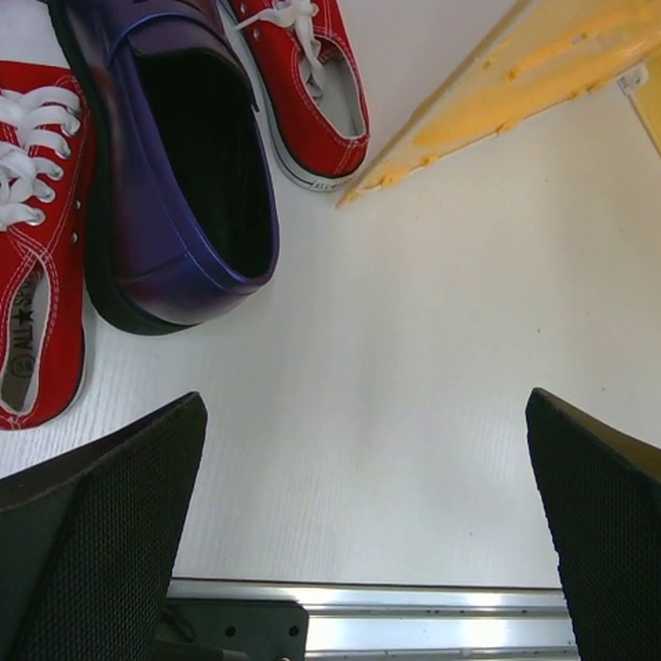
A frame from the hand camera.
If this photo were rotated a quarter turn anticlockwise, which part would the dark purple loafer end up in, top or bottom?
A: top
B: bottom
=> B
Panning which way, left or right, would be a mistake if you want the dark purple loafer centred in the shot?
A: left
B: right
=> B
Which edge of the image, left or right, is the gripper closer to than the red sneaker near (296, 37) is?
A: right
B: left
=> A
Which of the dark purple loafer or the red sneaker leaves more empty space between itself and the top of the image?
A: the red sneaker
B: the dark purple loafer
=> B
